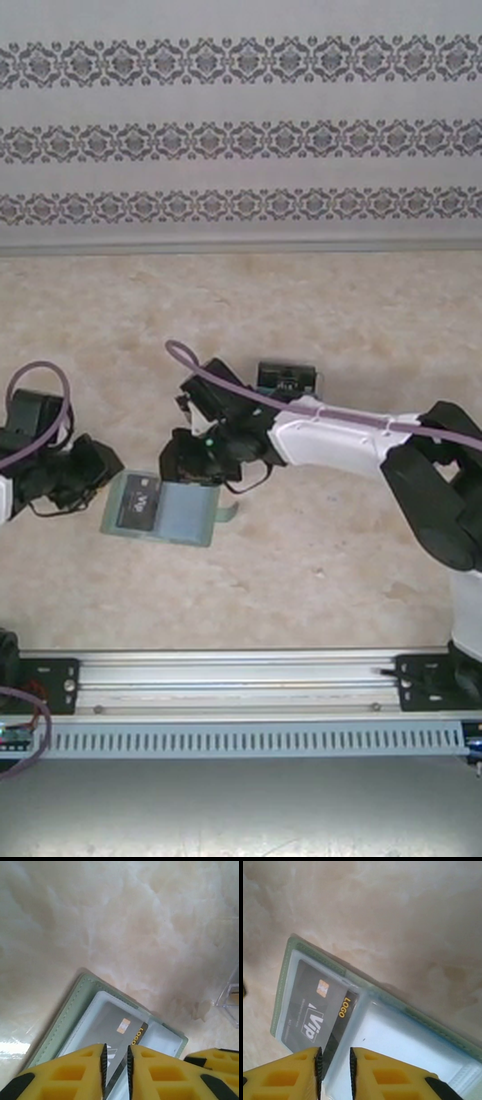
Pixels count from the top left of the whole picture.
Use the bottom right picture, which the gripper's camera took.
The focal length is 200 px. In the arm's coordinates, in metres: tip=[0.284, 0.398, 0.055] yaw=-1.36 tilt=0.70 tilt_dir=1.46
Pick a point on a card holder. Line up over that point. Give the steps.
Card holder: pixel (283, 986)
Going straight down, the gripper lands at: (372, 1028)
Offset right in the image ~ -0.092 m
Offset up in the image ~ 0.010 m
Image right, in the arm's axes = (cos(yaw), sin(yaw)) = (cos(-1.36), sin(-1.36)) = (0.209, -0.978)
Image up, in the arm's axes = (-sin(yaw), cos(yaw)) = (0.978, 0.209)
Move = offset right * image right + offset up * image up = -0.092 * (0.209, -0.978) + 0.010 * (0.978, 0.209) = (-0.009, 0.092) m
Target = tip + move = (0.284, 0.398) + (-0.009, 0.092) = (0.275, 0.490) m
Length of the move = sqrt((-0.009)**2 + 0.092**2) = 0.092 m
Lined up to begin with (within 0.02 m)? 0.092 >= 0.02, so no
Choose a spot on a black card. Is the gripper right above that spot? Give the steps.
Black card: pixel (309, 1016)
Going straight down, the gripper lands at: (372, 1028)
Offset right in the image ~ -0.056 m
Offset up in the image ~ -0.007 m, after correcting for the viewing angle (in raw pixels, the point is above the landing spot)
Image right, in the arm's axes = (cos(yaw), sin(yaw)) = (cos(-1.36), sin(-1.36)) = (0.209, -0.978)
Image up, in the arm's axes = (-sin(yaw), cos(yaw)) = (0.978, 0.209)
Move = offset right * image right + offset up * image up = -0.056 * (0.209, -0.978) + (-0.007) * (0.978, 0.209) = (-0.019, 0.053) m
Target = tip + move = (0.284, 0.398) + (-0.019, 0.053) = (0.265, 0.451) m
Length of the move = sqrt((-0.019)**2 + 0.053**2) = 0.056 m
Lined up (within 0.02 m)? 0.056 >= 0.02, so no
